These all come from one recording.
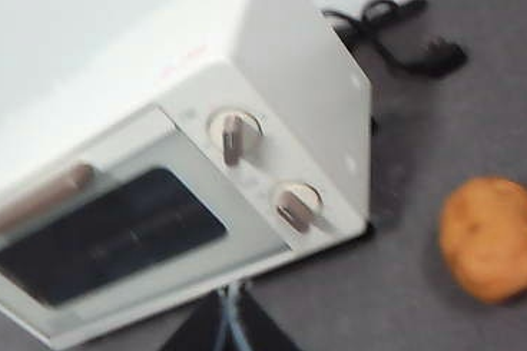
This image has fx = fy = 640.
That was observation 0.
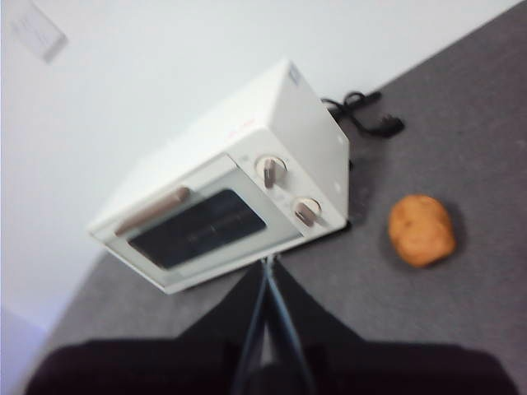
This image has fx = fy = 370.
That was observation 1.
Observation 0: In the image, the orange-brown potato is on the right.
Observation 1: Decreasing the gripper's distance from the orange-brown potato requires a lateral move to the right.
